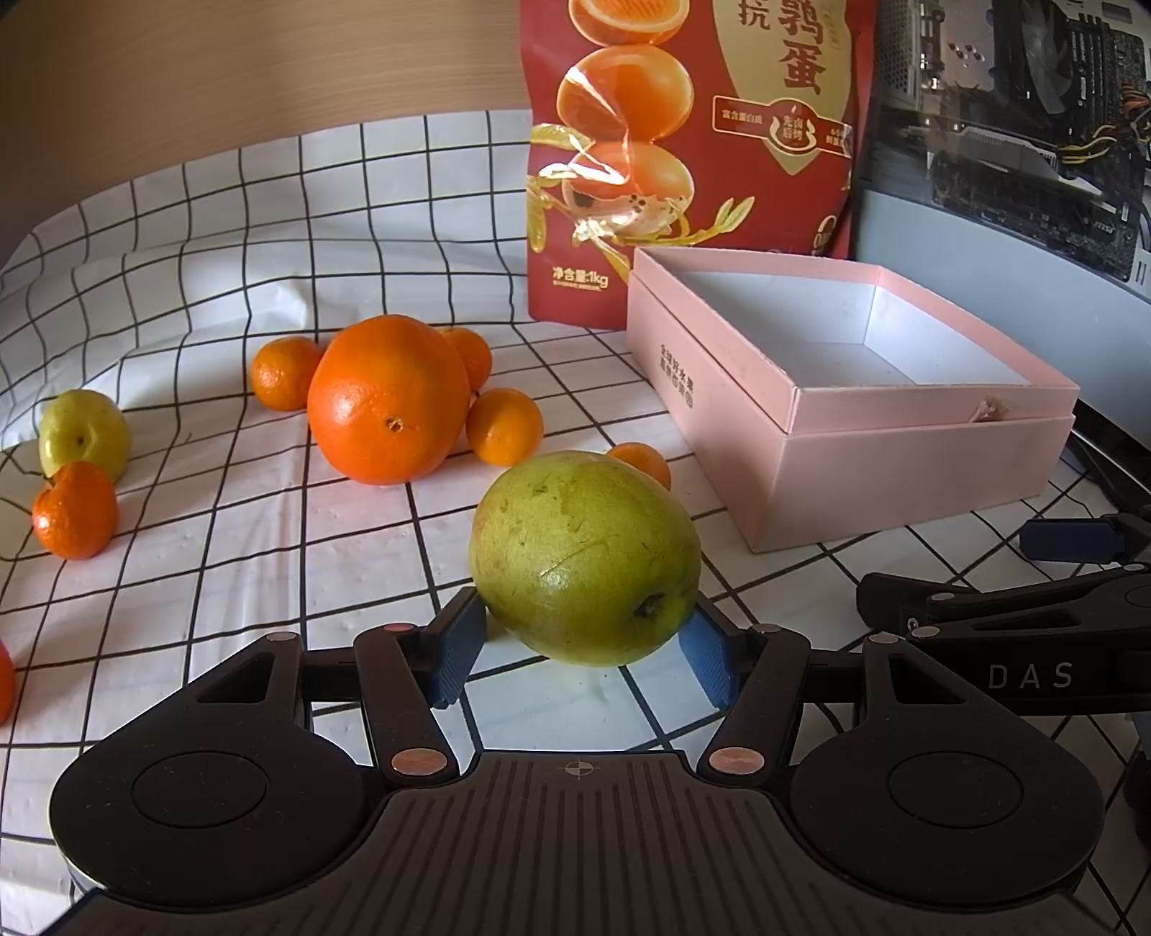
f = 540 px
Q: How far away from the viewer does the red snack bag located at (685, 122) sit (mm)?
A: Around 282 millimeters.
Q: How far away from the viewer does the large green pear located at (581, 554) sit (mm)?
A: Around 113 millimeters.
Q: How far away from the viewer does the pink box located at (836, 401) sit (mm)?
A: Around 155 millimeters.
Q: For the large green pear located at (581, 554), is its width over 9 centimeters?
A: No
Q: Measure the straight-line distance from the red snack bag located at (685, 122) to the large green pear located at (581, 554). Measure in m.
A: I'd say 0.300 meters.
